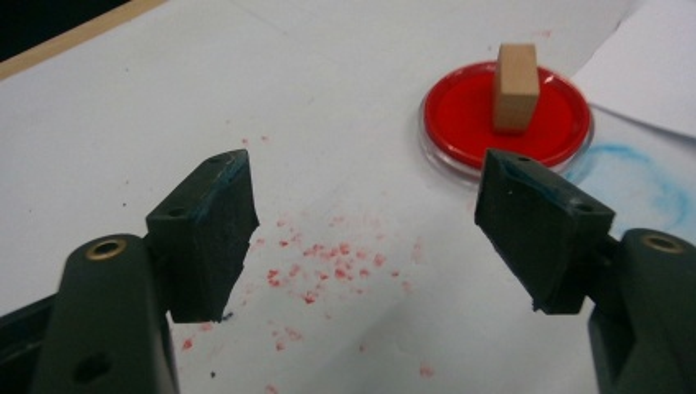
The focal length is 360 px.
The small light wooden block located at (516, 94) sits 144 millimeters from the camera.
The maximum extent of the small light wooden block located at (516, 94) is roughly 41 millimeters.
